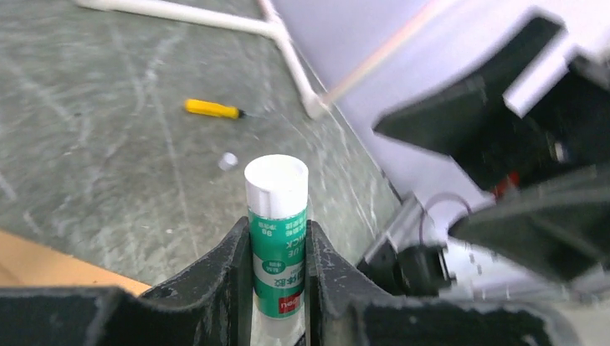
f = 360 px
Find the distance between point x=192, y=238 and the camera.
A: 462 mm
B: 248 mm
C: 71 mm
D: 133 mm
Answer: A
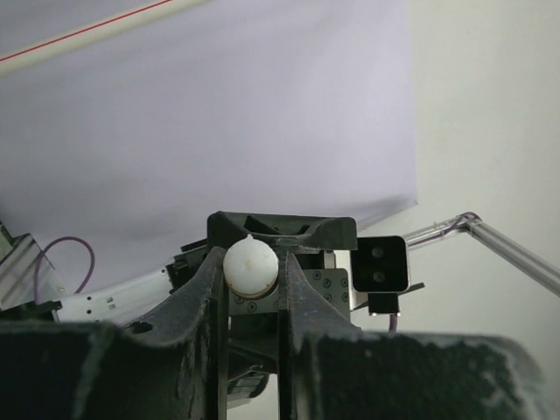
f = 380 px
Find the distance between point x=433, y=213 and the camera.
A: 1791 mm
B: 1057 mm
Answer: B
